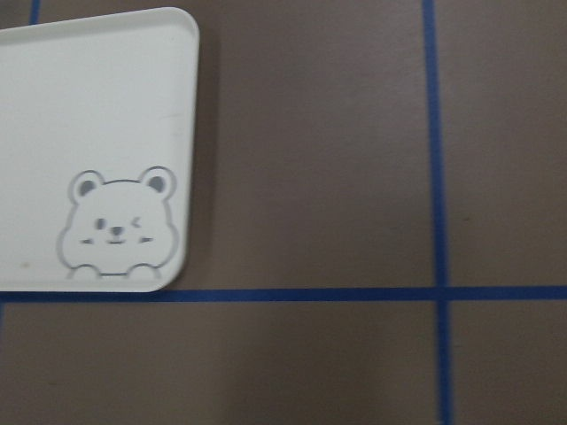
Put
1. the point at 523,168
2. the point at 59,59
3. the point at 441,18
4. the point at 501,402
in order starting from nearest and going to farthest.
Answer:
the point at 501,402 → the point at 523,168 → the point at 441,18 → the point at 59,59

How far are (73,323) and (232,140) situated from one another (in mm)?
219

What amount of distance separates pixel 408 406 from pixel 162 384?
0.656 ft

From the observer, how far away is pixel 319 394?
0.323 metres

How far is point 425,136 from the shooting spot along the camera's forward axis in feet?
1.132

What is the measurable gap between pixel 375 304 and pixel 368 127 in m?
0.150

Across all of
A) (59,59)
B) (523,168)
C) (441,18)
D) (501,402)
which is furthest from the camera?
(59,59)

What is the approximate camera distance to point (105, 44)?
415 millimetres

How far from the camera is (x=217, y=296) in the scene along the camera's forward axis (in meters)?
0.350

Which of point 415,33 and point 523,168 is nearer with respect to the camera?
point 523,168

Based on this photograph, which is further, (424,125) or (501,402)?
(424,125)

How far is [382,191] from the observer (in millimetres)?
343

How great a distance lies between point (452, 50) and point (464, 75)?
1.03 inches

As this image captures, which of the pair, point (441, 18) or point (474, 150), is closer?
point (474, 150)

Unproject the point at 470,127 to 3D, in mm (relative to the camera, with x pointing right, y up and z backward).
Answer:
(155, 69, -340)

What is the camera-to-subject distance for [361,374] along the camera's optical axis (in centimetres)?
32.0

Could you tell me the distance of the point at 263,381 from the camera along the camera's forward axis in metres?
0.332

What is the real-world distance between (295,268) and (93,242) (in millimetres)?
189

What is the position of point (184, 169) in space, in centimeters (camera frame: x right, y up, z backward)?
(-9.1, 3.8, -37.4)

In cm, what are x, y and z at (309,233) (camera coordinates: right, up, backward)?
(2.1, -1.9, -34.7)

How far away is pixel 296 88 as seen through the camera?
0.373 m

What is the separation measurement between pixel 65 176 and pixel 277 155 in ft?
0.685

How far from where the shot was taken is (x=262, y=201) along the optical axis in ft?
1.178
